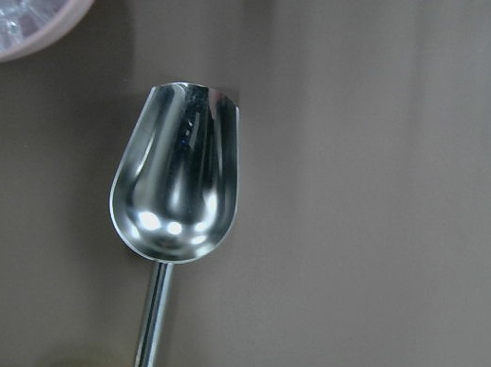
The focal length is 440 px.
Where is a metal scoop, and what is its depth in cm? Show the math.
Pixel: (176, 180)
Edge pixels: (110, 204), (216, 247)
Size in the image = sqrt((216 - 110)**2 + (247 - 204)**2) = 114 px
True size ~ 8.9 cm
Distance from the camera = focal length * true size / size in the image = 440 * 8.9 / 114 = 34.4 cm
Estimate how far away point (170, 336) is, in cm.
41.0
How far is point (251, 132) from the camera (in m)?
0.382
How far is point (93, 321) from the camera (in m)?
0.399
